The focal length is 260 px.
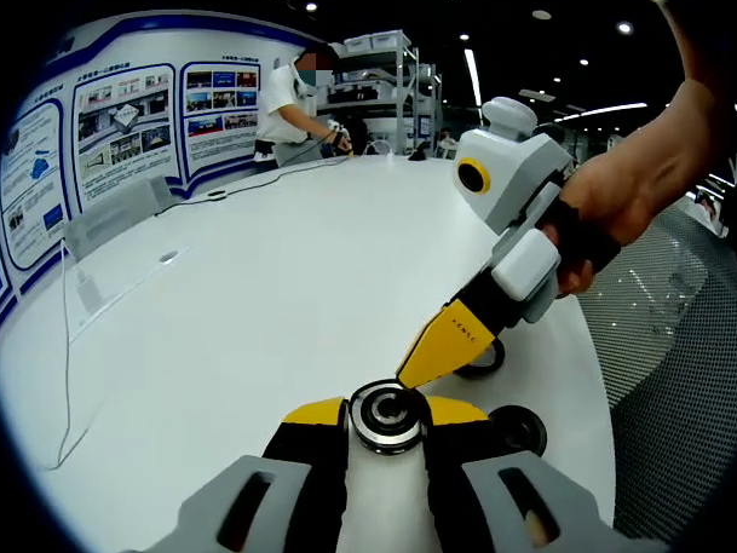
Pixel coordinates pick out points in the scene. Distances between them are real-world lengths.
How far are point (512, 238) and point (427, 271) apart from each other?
172 mm

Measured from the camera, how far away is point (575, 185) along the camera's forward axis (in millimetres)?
109

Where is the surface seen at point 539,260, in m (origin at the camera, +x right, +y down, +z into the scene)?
(0.076, -0.007, 0.097)

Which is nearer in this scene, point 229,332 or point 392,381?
point 392,381

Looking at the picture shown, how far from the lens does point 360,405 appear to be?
0.13 meters

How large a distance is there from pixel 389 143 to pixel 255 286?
8.360 feet

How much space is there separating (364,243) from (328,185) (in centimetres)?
44.4

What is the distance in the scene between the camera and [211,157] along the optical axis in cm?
183.3

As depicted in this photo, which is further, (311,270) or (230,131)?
(230,131)

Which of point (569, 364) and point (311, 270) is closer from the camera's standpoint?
point (569, 364)

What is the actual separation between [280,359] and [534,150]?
0.23 metres

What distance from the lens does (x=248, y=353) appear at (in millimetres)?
184

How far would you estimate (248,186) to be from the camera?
83.0 cm

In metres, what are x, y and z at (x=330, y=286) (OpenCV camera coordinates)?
(-0.039, 0.010, 0.264)

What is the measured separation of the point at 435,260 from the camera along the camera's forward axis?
30.4cm

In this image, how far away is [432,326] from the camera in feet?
0.37

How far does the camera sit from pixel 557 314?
205 millimetres

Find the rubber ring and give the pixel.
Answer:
[353, 412]
